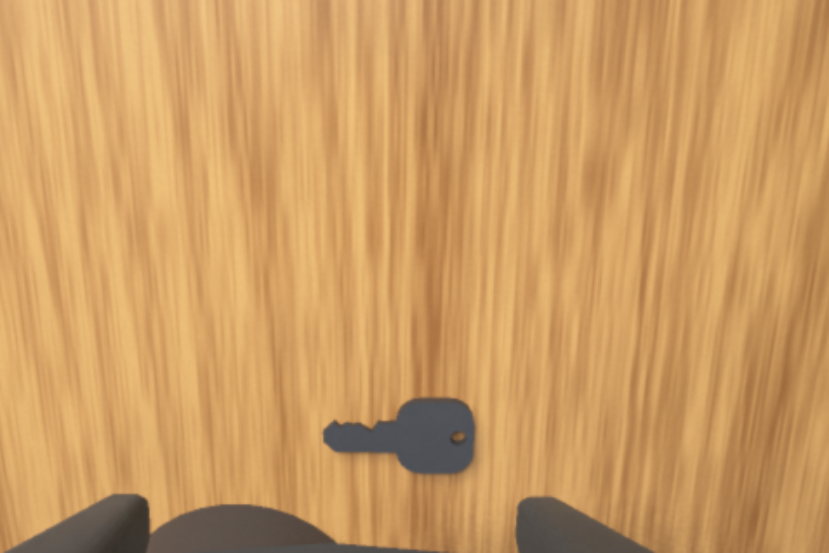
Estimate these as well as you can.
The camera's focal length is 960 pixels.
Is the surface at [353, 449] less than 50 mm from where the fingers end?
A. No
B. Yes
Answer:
A.
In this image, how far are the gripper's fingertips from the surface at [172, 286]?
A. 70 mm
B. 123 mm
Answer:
B.
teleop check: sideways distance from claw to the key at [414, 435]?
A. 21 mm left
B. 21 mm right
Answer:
B.
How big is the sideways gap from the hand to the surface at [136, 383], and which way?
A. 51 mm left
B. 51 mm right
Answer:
A.
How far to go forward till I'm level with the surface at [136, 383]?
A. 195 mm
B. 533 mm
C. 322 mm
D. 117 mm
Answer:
D.
